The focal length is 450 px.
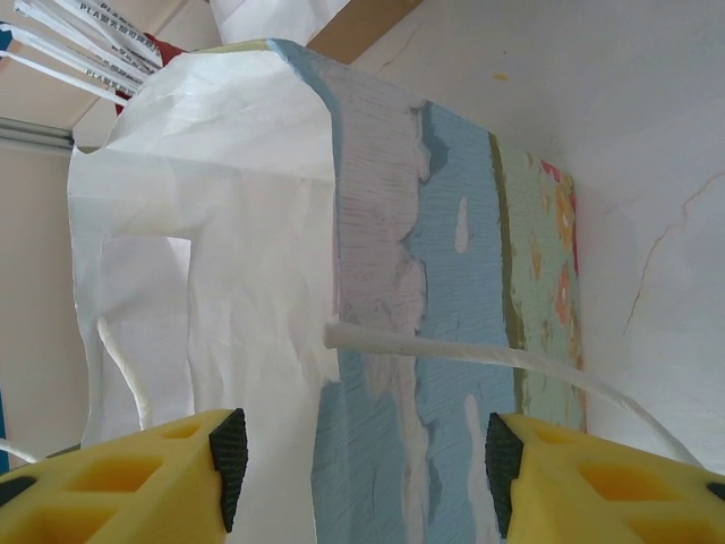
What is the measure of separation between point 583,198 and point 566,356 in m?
0.108

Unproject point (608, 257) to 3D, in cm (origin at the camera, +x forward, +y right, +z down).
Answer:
(29.1, 16.4, -0.9)

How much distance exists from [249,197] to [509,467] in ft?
0.598

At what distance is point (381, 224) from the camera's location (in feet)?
0.397

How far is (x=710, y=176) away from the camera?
0.257 m

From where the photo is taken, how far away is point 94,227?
18.2 centimetres

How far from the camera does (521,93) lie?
0.321m

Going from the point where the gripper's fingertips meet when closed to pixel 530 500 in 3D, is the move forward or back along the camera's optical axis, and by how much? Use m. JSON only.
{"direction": "back", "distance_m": 0.022}

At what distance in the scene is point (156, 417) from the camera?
0.192 meters

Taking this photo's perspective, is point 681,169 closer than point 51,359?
Yes

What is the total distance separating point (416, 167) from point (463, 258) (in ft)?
0.136

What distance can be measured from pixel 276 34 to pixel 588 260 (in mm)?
331

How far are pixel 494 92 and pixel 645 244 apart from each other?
15.2 cm

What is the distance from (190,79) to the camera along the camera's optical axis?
0.409 feet

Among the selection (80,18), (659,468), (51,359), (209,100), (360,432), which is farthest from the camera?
(51,359)

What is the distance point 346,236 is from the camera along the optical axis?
0.108 meters

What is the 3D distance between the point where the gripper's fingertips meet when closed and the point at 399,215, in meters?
0.062

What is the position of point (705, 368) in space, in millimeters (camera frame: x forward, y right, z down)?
(262, 205, 58)

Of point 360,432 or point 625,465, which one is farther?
point 360,432

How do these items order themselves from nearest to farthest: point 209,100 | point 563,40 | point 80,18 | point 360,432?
point 360,432
point 209,100
point 563,40
point 80,18

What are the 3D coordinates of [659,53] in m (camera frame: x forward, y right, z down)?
(0.270, 0.183, -0.134)

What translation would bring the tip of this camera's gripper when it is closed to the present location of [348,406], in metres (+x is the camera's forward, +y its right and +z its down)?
(0.013, -0.004, -0.001)

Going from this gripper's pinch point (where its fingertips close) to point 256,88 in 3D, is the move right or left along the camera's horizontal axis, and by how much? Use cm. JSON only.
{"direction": "left", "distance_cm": 3.2}

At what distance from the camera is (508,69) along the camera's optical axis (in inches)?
12.83

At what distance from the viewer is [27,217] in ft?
2.623

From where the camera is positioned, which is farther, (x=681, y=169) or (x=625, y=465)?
(x=681, y=169)

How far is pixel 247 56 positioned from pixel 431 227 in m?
0.073
